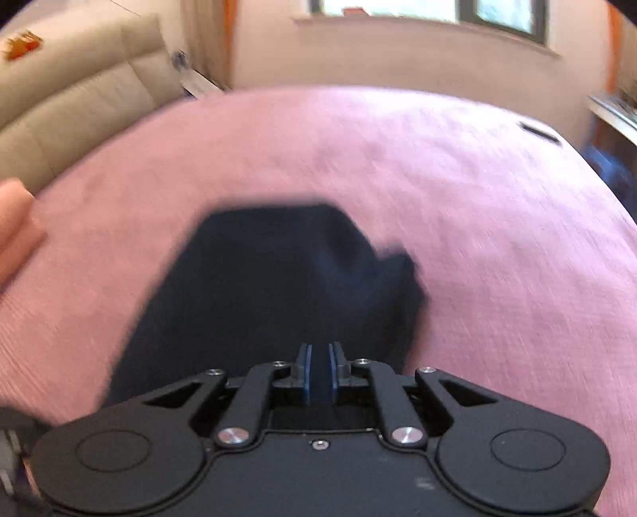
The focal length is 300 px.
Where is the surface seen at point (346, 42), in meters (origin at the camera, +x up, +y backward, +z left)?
(1.459, -1.386, -0.127)

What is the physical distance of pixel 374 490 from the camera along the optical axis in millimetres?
42

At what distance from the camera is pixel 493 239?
37.9cm

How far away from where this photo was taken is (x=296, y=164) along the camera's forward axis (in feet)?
1.826

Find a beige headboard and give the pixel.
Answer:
(80, 103)

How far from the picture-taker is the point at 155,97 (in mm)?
1145

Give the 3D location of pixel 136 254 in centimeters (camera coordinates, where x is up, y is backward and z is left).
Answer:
(3.9, -39.7, 29.9)

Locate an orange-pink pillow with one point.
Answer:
(16, 223)

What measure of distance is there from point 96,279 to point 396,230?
0.464 m

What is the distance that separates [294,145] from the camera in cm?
62.6

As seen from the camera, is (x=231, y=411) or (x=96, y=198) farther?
(x=96, y=198)

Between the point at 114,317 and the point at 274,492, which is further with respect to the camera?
the point at 114,317

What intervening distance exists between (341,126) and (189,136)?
484 mm

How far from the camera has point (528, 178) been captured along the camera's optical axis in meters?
0.517

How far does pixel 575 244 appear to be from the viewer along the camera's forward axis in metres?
0.368

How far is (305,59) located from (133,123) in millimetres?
1138

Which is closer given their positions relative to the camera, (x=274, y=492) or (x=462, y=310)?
(x=274, y=492)

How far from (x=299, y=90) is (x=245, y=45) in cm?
97.4

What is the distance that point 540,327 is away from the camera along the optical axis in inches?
10.78
